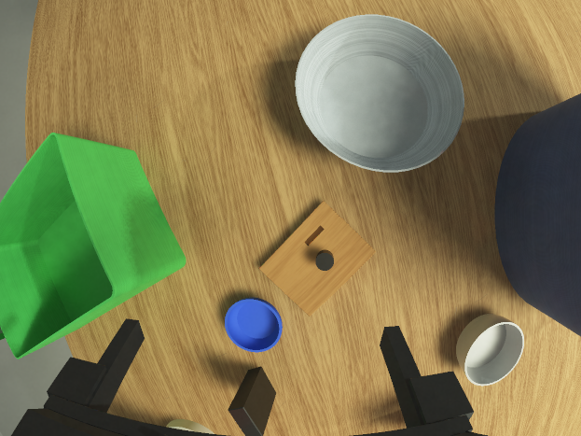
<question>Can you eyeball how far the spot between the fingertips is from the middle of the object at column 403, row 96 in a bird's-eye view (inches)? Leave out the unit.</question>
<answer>6.3</answer>
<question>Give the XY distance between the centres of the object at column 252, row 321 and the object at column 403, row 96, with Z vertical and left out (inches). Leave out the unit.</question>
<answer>9.6</answer>
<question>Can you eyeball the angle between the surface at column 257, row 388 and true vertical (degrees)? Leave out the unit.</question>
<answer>0</answer>
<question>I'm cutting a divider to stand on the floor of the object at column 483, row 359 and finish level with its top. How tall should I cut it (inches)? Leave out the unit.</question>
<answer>1.3</answer>
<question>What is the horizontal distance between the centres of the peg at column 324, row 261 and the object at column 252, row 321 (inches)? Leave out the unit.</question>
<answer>3.8</answer>
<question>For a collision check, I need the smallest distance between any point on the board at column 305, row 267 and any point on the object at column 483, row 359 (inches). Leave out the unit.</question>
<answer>5.3</answer>
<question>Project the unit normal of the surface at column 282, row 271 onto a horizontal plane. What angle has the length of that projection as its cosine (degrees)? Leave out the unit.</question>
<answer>90</answer>
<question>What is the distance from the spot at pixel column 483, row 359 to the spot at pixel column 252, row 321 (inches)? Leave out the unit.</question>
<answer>10.5</answer>
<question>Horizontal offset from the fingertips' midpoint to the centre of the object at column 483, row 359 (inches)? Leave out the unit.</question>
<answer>9.0</answer>
